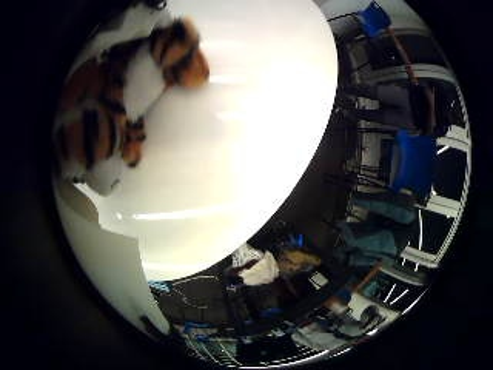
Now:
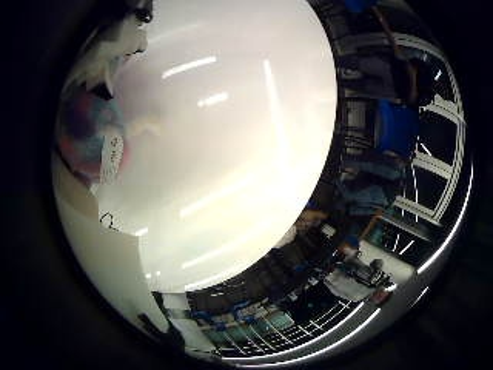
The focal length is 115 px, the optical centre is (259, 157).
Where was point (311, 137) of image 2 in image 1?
[283, 73]
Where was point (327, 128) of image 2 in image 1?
[320, 83]
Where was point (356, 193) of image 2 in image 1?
[362, 240]
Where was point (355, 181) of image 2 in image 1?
[362, 225]
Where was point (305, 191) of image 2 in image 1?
[264, 188]
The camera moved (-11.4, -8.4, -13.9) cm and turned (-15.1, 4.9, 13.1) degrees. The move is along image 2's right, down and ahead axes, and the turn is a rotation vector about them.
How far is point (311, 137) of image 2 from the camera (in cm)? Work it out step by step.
Match in image 1: (283, 73)
Lens distortion: too large to triangulate
Estimated depth ≈ 22.3 cm
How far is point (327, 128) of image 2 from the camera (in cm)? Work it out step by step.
Match in image 1: (320, 83)
Lens distortion: too large to triangulate
Estimated depth ≈ 24.4 cm
